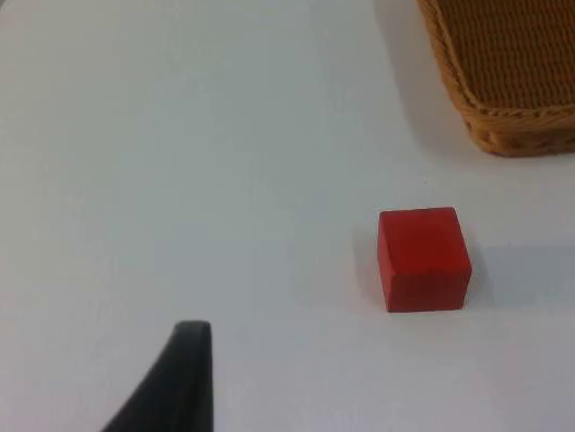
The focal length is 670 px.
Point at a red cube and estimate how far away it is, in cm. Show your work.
Position in the image: (423, 254)
Opposite edges: (421, 209), (427, 309)
Size in pixels = sqrt((427 - 421)**2 + (309 - 209)**2) = 100 px
True size ~ 6.6 cm
Depth = focal length * true size / size in pixels = 670 * 6.6 / 100 = 44.2 cm
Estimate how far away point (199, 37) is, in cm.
68.0
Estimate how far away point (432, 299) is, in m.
0.435
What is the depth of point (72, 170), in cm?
57.8
